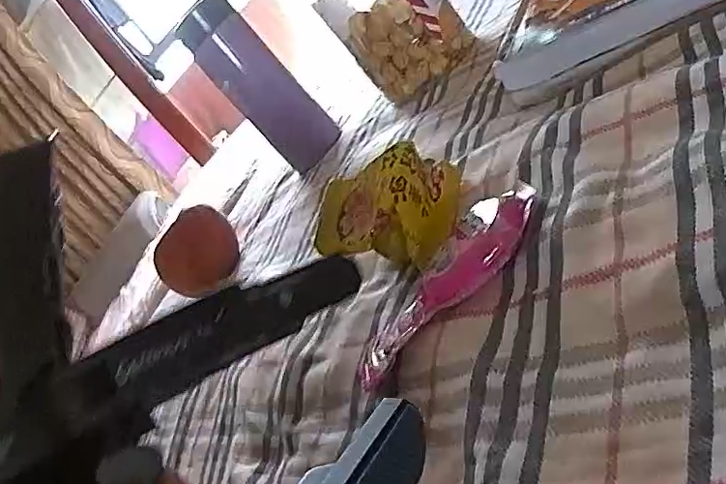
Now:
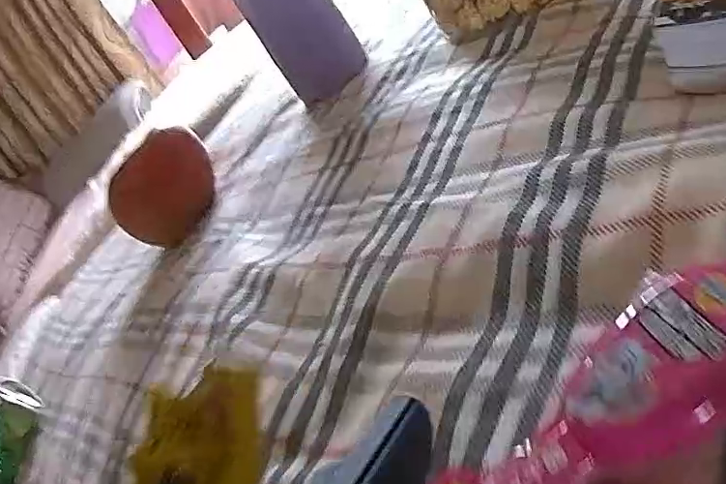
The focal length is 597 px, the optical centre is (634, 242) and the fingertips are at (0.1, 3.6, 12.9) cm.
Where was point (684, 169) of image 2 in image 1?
[502, 150]
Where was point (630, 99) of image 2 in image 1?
[491, 119]
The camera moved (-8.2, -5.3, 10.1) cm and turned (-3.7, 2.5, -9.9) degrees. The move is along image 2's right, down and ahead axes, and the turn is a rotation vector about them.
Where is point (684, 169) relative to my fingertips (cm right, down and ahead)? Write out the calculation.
Same point in image 1: (502, 150)
Lens distortion: small
Corrected for the turn = (502, 150) rotated by (3.7, -2.5, 9.9) degrees = (494, 85)
Disparity in x = 494 - 684 = -190 px
Pixels from centre = 494 - 634 = -140 px
Depth = (focal length * move right - pixels from centre * move ahead) / disparity = (597 * (-8.2) - (-140) * 10.1) / (-190) = (-4895.4 - (-1414)) / (-190) = -3481.4 / (-190) = 18.3 cm
Right of the camera = (x - centre x) * depth / focal length = (684 - 634) * 18.3 / 597 = 1.5 cm
Down from the camera = (y - centre y) * depth / focal length = (169 - 242) * 18.3 / 597 = -2.2 cm
From the fingertips = (right, down, depth) - fingertips = (1.5, -2.2, 18.3) - (0.1, 3.6, 12.9) = (1.4, -5.8, 5.4) cm
Is that point where the fingertips would close? no
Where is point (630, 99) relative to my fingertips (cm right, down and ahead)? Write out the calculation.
Same point in image 1: (491, 119)
Lens distortion: small
Corrected for the turn = (491, 119) rotated by (3.7, -2.5, 9.9) degrees = (488, 51)
Disparity in x = 488 - 630 = -142 px
Pixels from centre = 488 - 634 = -146 px
Depth = (focal length * move right - pixels from centre * move ahead) / disparity = (597 * (-8.2) - (-146) * 10.1) / (-142) = (-4895.4 - (-1474.6)) / (-142) = -3420.8 / (-142) = 24.1 cm
Right of the camera = (x - centre x) * depth / focal length = (630 - 634) * 24.1 / 597 = -0.2 cm
Down from the camera = (y - centre y) * depth / focal length = (99 - 242) * 24.1 / 597 = -5.8 cm
From the fingertips = (right, down, depth) - fingertips = (-0.2, -5.8, 24.1) - (0.1, 3.6, 12.9) = (-0.3, -9.4, 11.2) cm
Is that point where the fingertips would close? no
